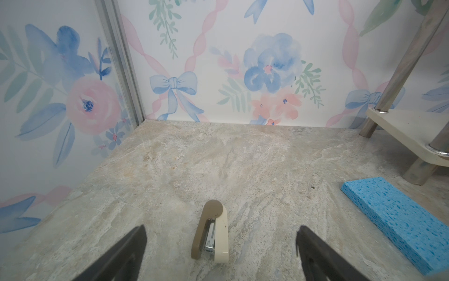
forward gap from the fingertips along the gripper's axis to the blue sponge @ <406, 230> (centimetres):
6.9
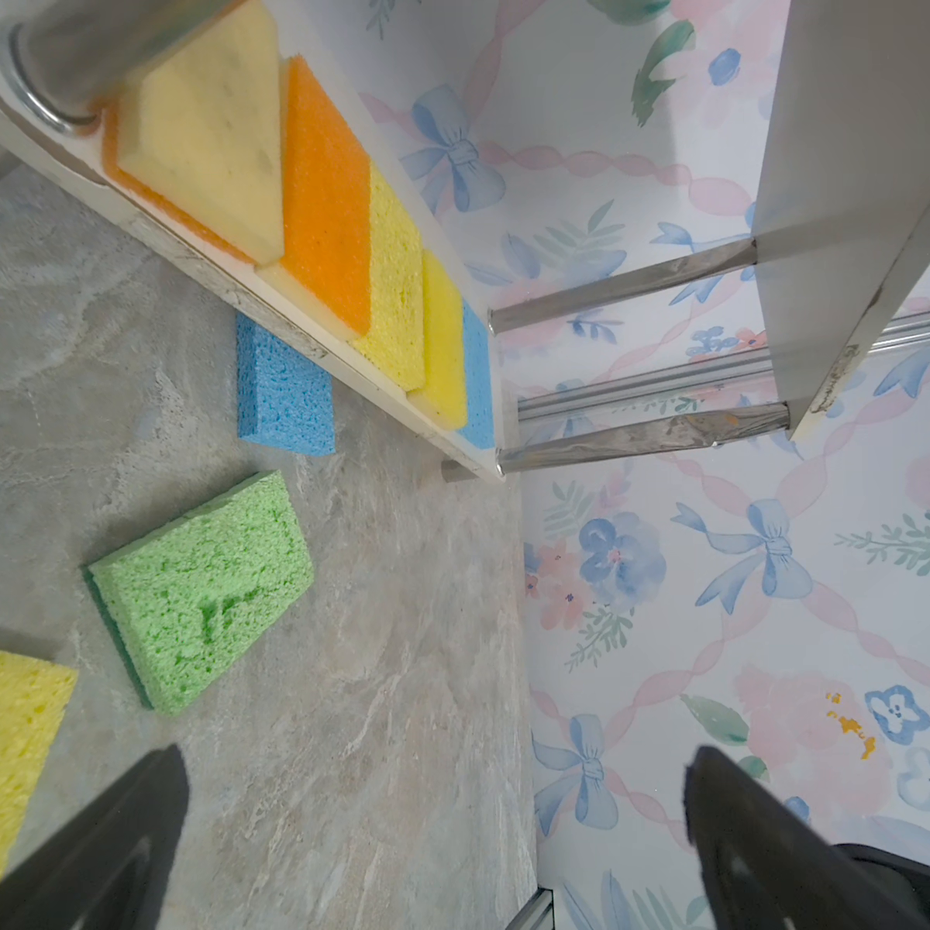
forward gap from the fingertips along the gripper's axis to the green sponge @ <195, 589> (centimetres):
14.1
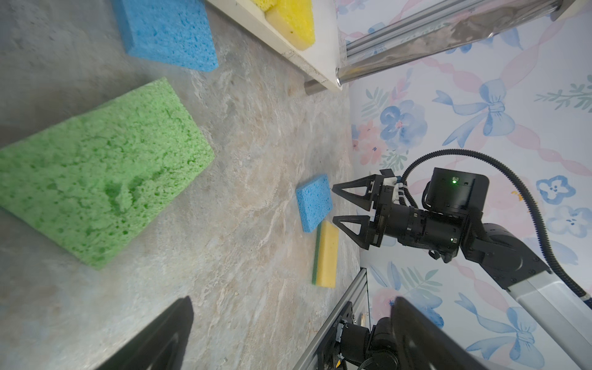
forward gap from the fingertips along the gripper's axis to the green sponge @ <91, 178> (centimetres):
5.2
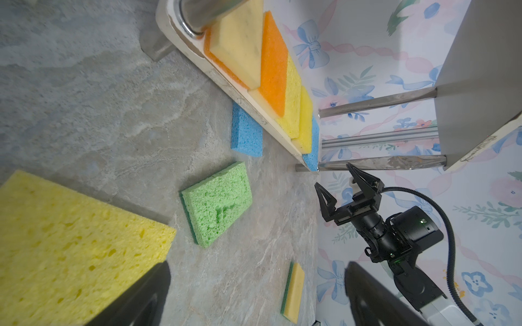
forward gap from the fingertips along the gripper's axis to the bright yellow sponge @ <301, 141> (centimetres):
27.4
